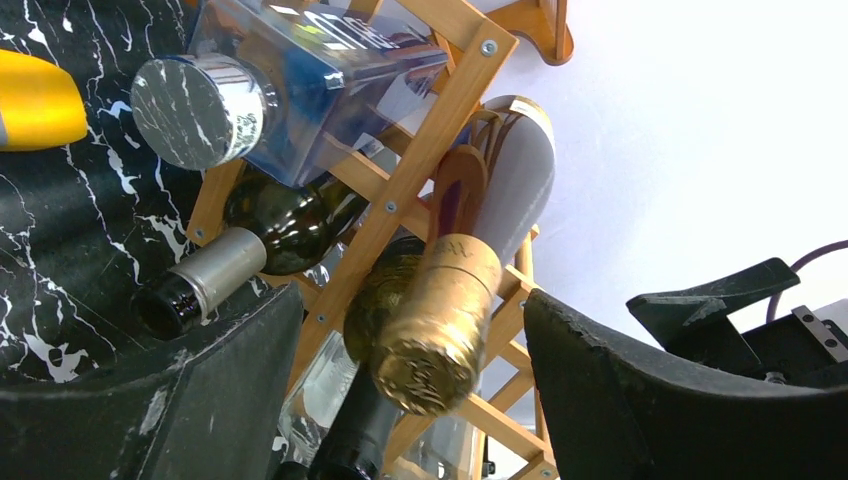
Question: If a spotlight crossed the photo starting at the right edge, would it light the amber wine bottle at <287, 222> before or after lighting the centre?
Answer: after

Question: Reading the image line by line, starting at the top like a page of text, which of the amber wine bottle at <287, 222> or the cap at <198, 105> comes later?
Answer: the amber wine bottle

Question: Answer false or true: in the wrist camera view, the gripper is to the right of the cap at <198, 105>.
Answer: true

